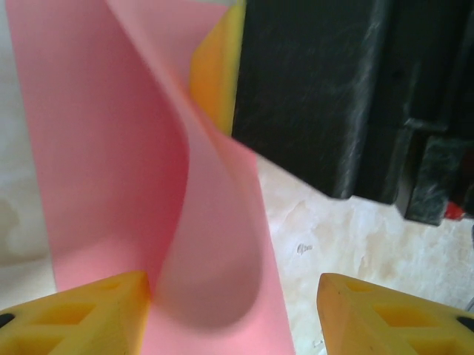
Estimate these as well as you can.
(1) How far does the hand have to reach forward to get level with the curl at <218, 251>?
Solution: 46 millimeters
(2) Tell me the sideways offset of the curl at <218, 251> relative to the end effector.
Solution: Left by 8 millimeters
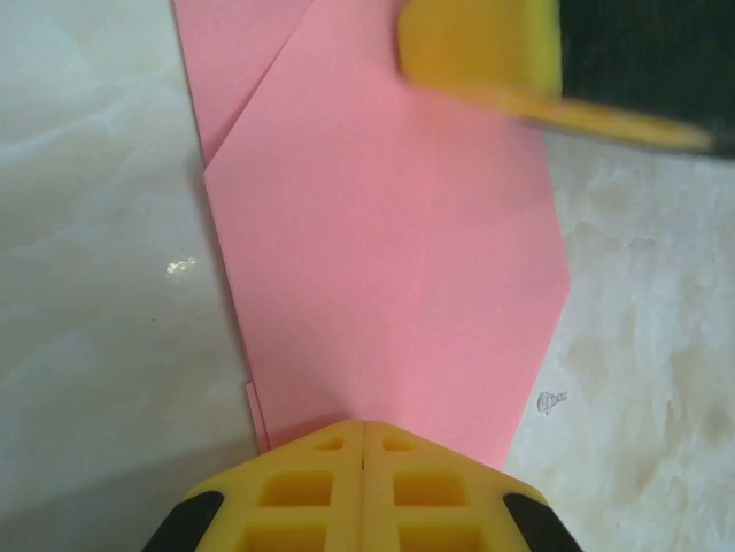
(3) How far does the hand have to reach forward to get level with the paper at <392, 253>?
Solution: 24 millimeters
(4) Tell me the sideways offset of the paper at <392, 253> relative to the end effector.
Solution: Right by 6 millimeters
